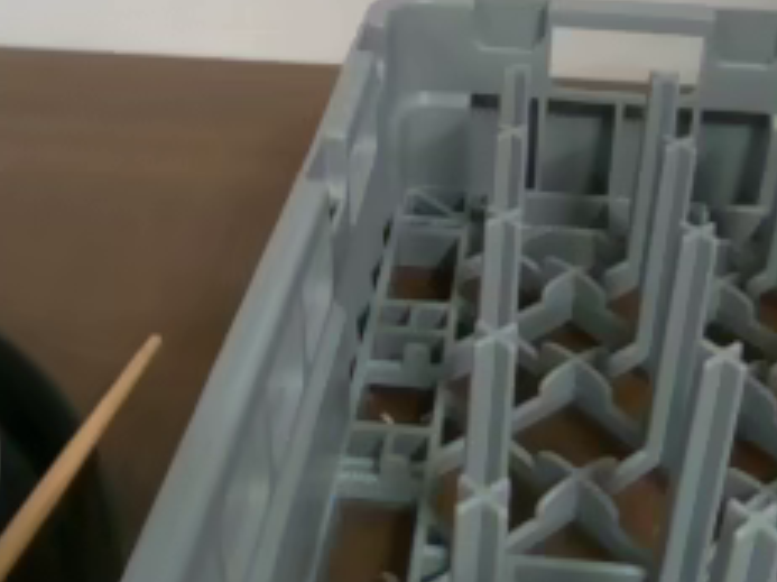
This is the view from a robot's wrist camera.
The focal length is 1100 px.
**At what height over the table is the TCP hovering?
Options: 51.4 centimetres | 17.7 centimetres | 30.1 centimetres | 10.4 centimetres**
17.7 centimetres

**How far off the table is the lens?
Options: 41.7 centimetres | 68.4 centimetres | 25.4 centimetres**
25.4 centimetres

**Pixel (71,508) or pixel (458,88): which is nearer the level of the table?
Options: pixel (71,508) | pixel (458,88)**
pixel (71,508)

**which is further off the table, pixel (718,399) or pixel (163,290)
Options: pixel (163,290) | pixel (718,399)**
pixel (718,399)

